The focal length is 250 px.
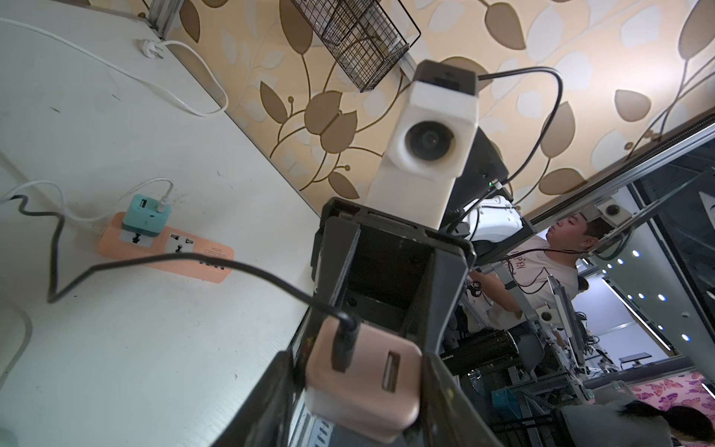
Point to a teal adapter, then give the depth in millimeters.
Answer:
[147, 216], 316 millimeters

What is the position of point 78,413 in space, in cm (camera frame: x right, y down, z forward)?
(-27.2, 17.3, 24.4)

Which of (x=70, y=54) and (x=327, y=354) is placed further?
(x=70, y=54)

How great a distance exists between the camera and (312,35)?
61.1 centimetres

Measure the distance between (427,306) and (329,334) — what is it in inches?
2.31

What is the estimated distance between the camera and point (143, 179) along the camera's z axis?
1.326ft

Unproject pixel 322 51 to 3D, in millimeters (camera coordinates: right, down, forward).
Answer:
(-88, -400, 622)

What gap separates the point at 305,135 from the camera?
0.719 m

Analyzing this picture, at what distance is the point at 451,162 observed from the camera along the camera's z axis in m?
0.120

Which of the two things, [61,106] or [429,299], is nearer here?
[429,299]

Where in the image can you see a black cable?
[152, 260]

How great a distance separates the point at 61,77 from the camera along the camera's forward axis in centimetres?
39.3

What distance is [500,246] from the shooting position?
412mm

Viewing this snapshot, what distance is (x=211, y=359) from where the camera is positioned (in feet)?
1.142

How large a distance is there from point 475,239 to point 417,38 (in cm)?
45.0

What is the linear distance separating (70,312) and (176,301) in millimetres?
100

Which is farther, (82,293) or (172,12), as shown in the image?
(172,12)

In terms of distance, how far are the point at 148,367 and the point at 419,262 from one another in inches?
13.67

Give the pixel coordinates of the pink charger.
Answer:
[360,372]

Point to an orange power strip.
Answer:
(200, 267)

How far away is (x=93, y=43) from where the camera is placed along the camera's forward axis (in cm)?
46.7
